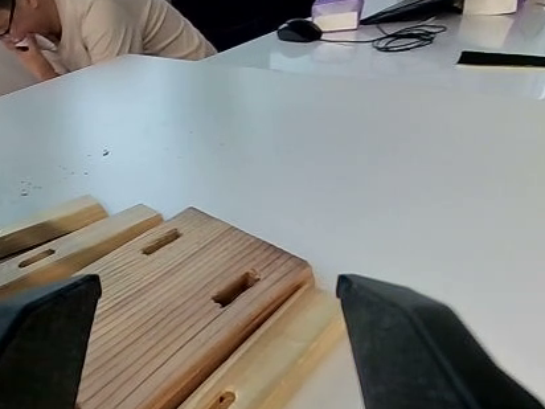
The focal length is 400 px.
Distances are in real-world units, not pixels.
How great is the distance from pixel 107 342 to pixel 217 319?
2.53 inches

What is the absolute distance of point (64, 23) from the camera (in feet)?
3.46

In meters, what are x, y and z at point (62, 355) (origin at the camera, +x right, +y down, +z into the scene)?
(-0.043, 0.030, 0.075)

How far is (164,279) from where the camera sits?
0.844ft

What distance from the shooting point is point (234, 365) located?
0.662 feet

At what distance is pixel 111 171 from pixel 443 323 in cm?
45.3

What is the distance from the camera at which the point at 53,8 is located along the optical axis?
1053mm

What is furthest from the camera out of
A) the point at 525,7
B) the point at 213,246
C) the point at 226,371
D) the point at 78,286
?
the point at 525,7

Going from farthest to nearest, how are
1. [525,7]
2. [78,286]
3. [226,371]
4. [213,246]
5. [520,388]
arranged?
1. [525,7]
2. [213,246]
3. [226,371]
4. [78,286]
5. [520,388]

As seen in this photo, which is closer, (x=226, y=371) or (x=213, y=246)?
(x=226, y=371)

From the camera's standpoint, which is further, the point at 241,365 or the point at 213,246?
the point at 213,246

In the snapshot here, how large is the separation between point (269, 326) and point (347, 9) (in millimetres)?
852

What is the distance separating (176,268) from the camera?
26.7 cm

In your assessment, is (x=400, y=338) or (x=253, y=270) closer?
(x=400, y=338)

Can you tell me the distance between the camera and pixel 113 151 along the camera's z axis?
20.11 inches

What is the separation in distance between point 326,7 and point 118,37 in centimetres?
51.9

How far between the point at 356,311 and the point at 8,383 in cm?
7.1

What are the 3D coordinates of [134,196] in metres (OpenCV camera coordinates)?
(-0.143, -0.008, 0.408)

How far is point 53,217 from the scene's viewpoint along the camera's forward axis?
1.111 feet

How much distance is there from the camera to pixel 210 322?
0.725 ft

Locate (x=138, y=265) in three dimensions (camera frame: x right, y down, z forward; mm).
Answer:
(-94, 42, 272)

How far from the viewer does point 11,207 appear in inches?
16.29
